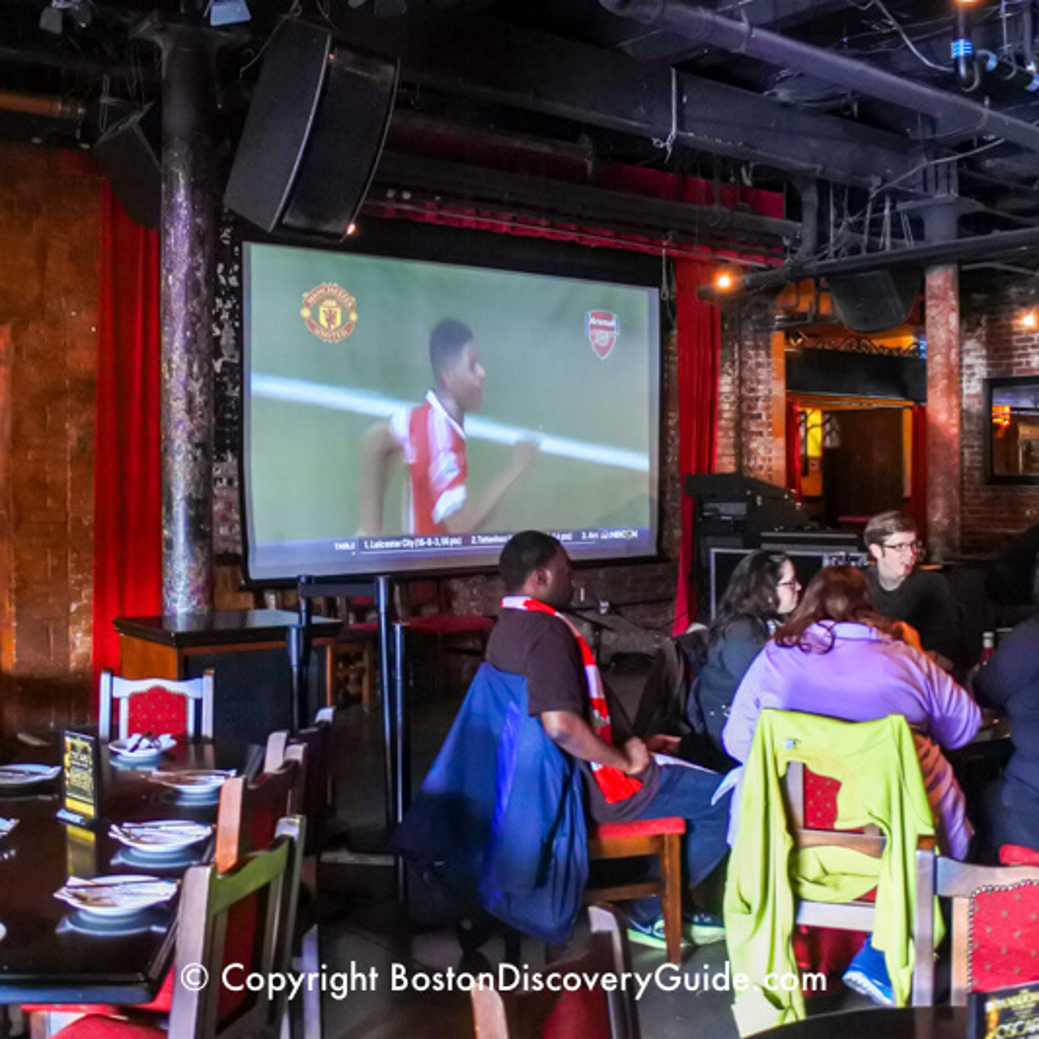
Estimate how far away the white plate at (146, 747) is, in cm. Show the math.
Edge pixels: (108, 748), (176, 745)
Real size ≈ 18.7 cm
Apparent size = sqrt((176 - 108)^2 + (748 - 745)^2) = 68 px
Focal length ≈ 1240 px
Depth = focal length * real size / apparent size = 1240 * 18.7 / 68 = 341.0 cm
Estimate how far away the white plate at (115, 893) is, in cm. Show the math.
Edge pixels: (53, 894), (176, 894)
Real size ≈ 21.2 cm
Apparent size = 176 - 53 = 123 px
Depth = focal length * real size / apparent size = 1240 * 21.2 / 123 = 213.7 cm
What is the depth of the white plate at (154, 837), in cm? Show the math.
Edge pixels: (108, 834), (212, 834)
Real size ≈ 21.0 cm
Apparent size = 212 - 108 = 104 px
Depth = focal length * real size / apparent size = 1240 * 21.0 / 104 = 250.4 cm
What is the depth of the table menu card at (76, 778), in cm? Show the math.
Edge pixels: (82, 733), (78, 825)
Real size ≈ 19.9 cm
Apparent size = sqrt((82 - 78)^2 + (825 - 733)^2) = 92 px
Depth = focal length * real size / apparent size = 1240 * 19.9 / 92 = 268.2 cm
